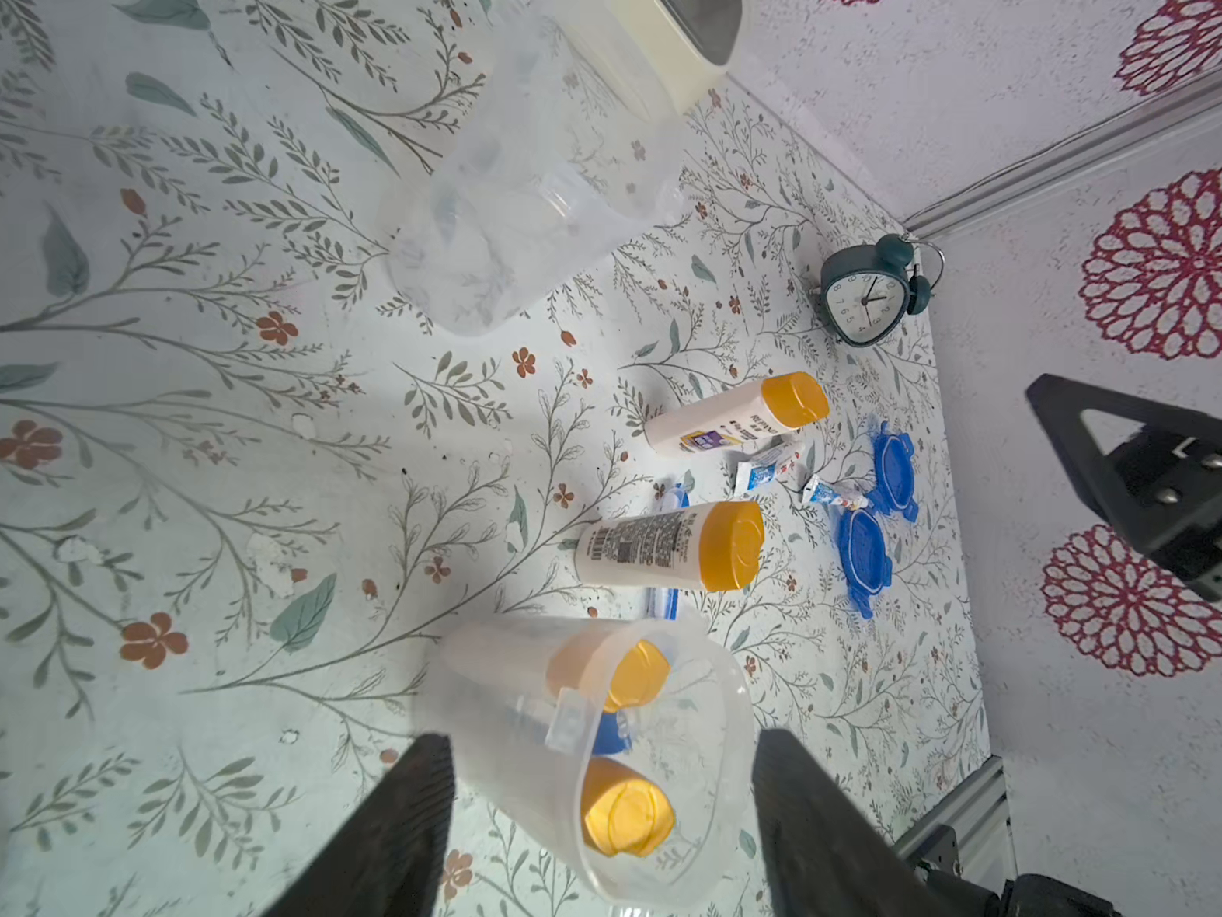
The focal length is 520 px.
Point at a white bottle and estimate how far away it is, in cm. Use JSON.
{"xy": [771, 406], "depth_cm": 28.3}
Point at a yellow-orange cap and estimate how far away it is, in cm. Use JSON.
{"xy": [734, 522], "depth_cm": 23.1}
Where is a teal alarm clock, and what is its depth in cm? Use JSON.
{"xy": [868, 293], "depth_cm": 51.4}
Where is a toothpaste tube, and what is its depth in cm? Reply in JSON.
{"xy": [760, 471], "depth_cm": 41.4}
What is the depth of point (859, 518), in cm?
52.9
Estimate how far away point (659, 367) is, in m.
0.376
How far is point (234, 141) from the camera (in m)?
0.229
